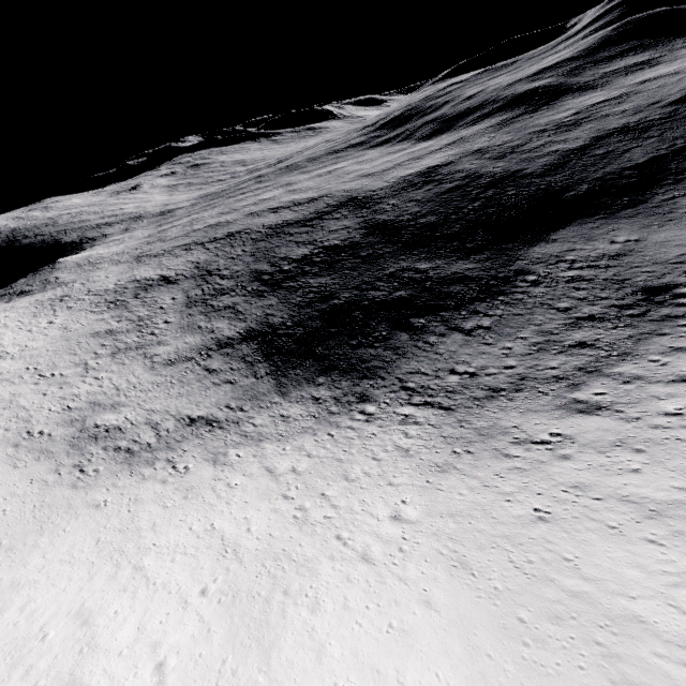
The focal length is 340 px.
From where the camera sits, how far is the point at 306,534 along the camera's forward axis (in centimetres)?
2047

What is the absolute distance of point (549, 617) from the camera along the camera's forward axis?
1312 cm

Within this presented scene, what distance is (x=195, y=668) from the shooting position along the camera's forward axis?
45.7ft

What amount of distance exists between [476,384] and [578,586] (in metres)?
16.5

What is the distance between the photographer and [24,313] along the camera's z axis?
5847cm

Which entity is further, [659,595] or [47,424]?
[47,424]

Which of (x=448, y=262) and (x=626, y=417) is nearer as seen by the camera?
(x=626, y=417)

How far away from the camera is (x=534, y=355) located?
28812 millimetres

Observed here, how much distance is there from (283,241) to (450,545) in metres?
62.0

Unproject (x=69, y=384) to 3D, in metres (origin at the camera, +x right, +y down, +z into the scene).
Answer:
(-32.19, 4.85, 40.31)

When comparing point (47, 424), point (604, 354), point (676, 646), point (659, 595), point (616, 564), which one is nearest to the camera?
point (676, 646)

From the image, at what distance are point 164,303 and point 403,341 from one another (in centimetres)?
4159

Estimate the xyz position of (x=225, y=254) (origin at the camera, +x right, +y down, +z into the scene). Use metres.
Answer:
(-24.00, -18.08, 70.12)

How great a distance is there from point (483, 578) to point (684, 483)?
10.6m

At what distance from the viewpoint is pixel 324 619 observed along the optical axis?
15062mm

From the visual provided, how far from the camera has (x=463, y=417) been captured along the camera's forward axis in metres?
26.7

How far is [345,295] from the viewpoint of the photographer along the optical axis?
158 feet

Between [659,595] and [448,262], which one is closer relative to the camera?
[659,595]

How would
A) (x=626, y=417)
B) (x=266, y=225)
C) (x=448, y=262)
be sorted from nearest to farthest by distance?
(x=626, y=417)
(x=448, y=262)
(x=266, y=225)

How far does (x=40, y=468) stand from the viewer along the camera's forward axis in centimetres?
3000

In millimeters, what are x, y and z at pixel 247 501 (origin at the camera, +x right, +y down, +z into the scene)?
(-6900, 11372, 24672)

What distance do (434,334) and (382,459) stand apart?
15.9 m

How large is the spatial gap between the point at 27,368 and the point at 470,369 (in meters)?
52.5
